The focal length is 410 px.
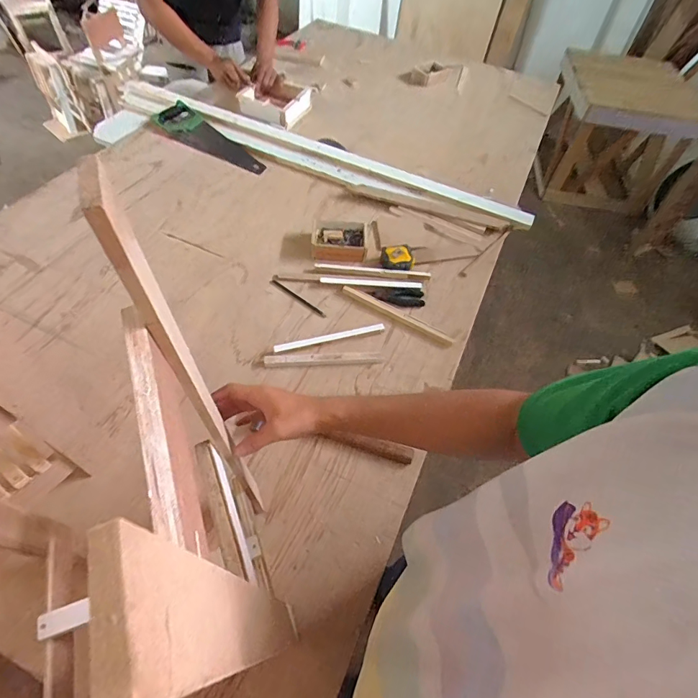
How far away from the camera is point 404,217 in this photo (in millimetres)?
1138

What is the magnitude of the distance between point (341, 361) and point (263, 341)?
0.584 ft

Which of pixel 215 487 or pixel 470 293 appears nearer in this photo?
pixel 215 487

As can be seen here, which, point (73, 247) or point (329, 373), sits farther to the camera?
point (73, 247)

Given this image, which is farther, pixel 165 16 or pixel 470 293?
pixel 165 16

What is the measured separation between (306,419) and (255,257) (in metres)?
0.68

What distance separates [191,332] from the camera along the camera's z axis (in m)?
0.90

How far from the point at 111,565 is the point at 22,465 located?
2.214ft

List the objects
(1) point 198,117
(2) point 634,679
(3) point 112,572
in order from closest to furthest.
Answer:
(3) point 112,572, (2) point 634,679, (1) point 198,117

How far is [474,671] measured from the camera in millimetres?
260

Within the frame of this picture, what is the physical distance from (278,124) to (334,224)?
53.0 cm

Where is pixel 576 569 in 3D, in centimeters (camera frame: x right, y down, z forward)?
(12.3, 11.9, 22.1)

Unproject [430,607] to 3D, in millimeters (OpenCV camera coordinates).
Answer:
(69, 219, 346)

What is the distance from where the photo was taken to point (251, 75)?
1537 millimetres

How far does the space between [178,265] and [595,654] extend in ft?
3.32

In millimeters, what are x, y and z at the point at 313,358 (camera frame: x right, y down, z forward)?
(-75, 20, 858)

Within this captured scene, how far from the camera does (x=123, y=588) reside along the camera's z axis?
11.5cm

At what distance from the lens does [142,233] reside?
107.9 cm

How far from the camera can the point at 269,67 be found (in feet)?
4.65

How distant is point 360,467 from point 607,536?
1.850 ft

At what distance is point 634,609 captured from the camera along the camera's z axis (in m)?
0.18

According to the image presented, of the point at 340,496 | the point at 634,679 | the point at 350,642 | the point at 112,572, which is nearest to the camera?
the point at 112,572

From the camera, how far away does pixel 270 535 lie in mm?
672
